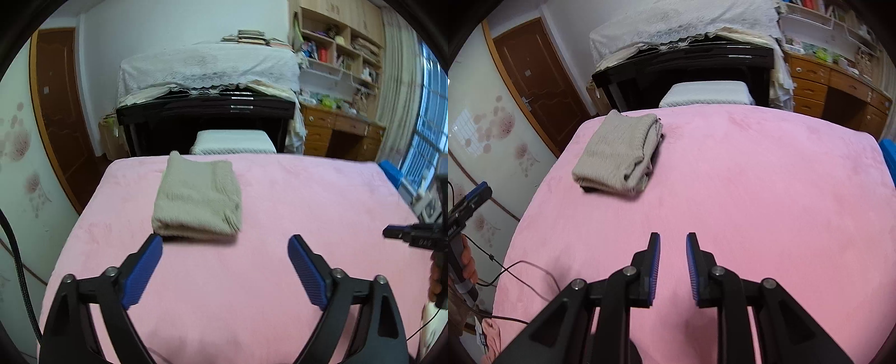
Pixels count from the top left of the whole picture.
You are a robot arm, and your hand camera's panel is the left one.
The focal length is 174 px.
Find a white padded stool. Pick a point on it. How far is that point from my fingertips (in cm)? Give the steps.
Where the fingertips would meet: at (223, 235), depth ≈ 13.1 cm
White padded stool: at (232, 142), depth ≈ 116.5 cm
Forward = object depth - fingertip depth = 116.5 - 13.1 = 103.4 cm
Right of the fingertips ≈ 6.2 cm
Down from the fingertips ≈ -36.3 cm
Total distance = √(forward² + right² + down²) = √(103.4² + 6.2² + (-36.3)²) = 109.8 cm
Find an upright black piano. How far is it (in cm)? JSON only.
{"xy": [205, 111], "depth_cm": 128.3}
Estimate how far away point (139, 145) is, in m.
1.664
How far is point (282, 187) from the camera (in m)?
0.672
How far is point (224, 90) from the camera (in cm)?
124.0
